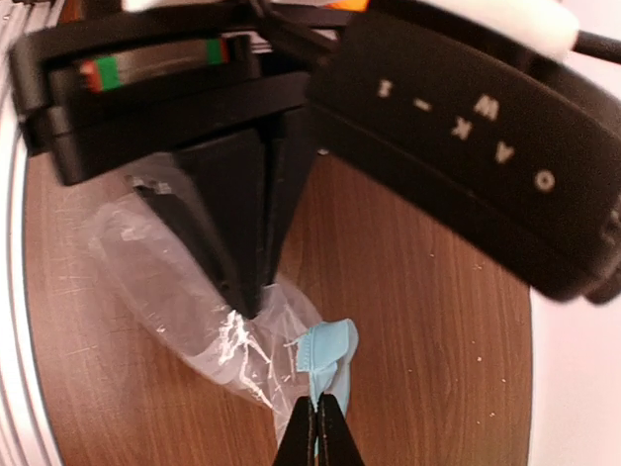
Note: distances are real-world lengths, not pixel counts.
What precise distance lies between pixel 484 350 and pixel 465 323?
66 mm

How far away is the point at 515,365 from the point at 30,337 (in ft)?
2.176

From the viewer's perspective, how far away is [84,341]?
0.249 metres

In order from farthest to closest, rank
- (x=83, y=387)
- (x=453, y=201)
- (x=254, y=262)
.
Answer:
(x=83, y=387) > (x=254, y=262) > (x=453, y=201)

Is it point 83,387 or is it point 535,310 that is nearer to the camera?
point 83,387

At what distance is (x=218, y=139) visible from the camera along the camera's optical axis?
66 millimetres

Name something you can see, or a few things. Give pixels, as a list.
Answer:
- zipper (328,350)

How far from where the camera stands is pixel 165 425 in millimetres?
264

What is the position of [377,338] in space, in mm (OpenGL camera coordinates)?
(76, -121, -366)

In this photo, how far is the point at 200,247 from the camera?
0.353ft

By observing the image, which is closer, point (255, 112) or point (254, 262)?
point (255, 112)

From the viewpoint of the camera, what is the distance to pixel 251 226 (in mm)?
89

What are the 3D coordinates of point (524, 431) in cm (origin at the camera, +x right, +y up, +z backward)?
(39.9, -37.4, -46.2)

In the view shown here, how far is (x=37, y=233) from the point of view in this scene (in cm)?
24.4

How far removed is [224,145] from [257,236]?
34mm

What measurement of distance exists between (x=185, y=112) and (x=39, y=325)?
307mm

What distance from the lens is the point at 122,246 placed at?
27.0 centimetres

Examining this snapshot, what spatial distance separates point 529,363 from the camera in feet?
1.578
